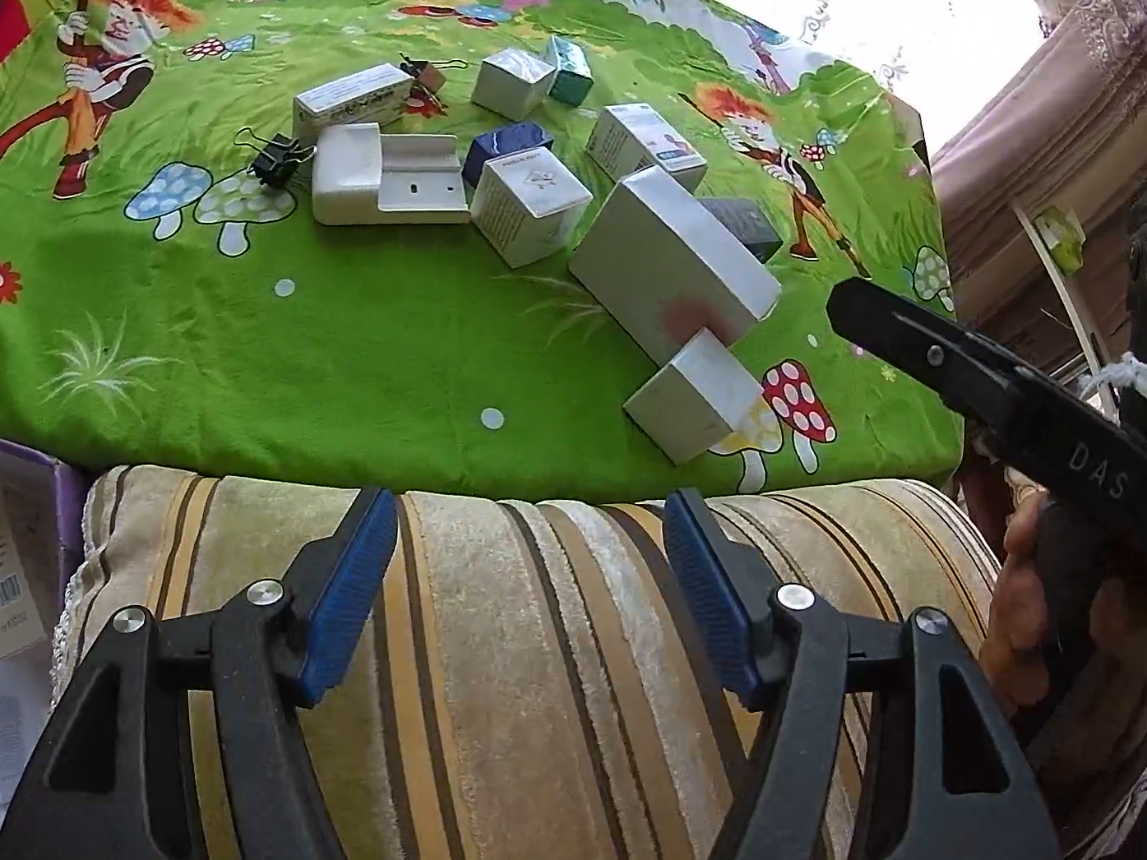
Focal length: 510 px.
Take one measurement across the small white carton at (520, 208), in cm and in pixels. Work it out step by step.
Actual span ~ 5.4 cm
Edges: (488, 240), (564, 166)
Apparent span = sqrt((564 - 488)**2 + (240 - 166)**2) = 106 px
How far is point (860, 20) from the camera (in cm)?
55.5
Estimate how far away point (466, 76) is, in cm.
34.1
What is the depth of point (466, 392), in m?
0.219
